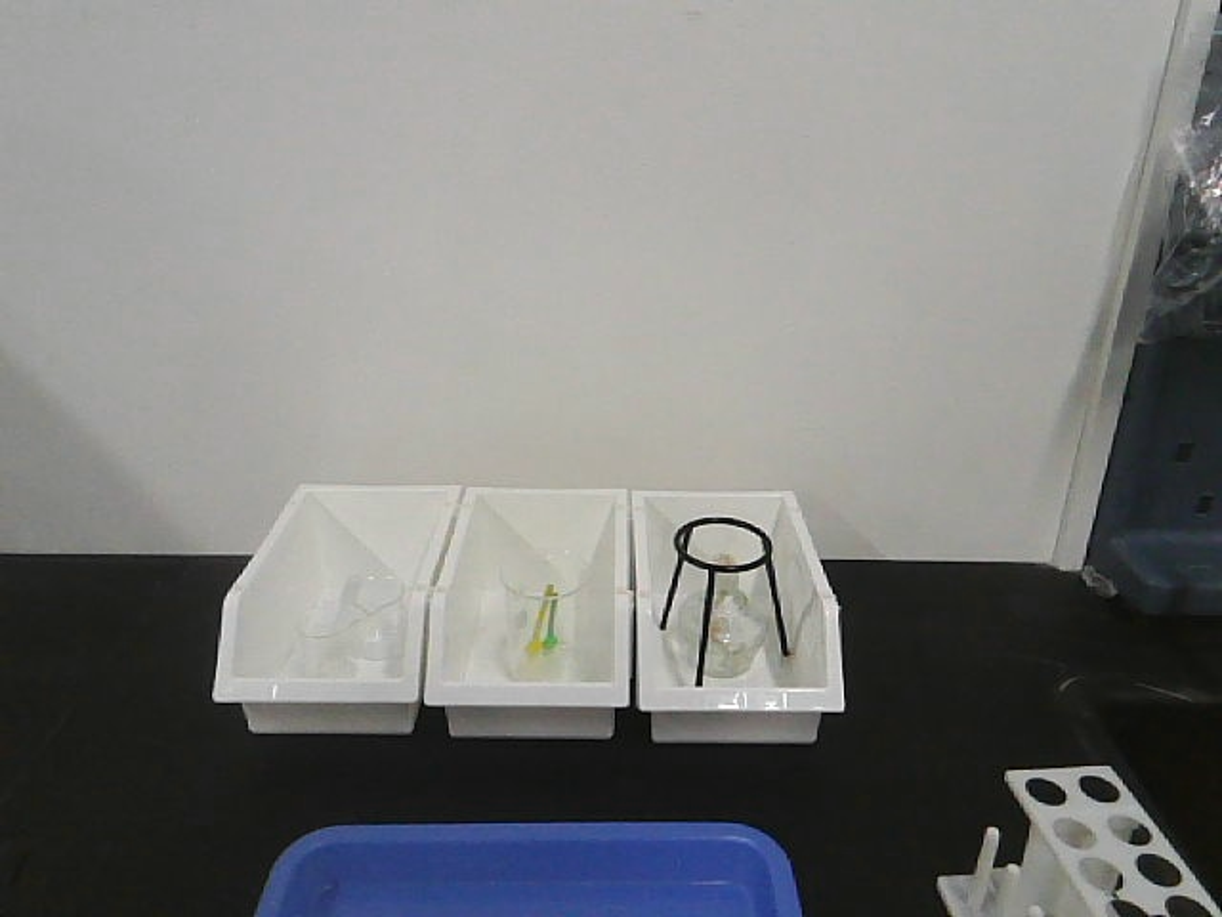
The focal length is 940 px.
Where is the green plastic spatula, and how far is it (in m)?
(550, 640), 0.824 m
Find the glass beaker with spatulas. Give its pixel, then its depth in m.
(543, 625), 0.816 m
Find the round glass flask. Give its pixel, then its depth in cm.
(737, 600), 81.4 cm
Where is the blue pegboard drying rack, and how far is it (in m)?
(1156, 547), 0.922 m
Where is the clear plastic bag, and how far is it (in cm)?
(1173, 310), 78.1 cm
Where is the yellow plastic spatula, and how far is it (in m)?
(537, 642), 0.822 m
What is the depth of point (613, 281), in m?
0.875
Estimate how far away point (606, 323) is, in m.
0.892
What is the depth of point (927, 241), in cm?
86.0
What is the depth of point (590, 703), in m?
0.713
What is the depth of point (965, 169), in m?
0.831
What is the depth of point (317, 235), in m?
0.863
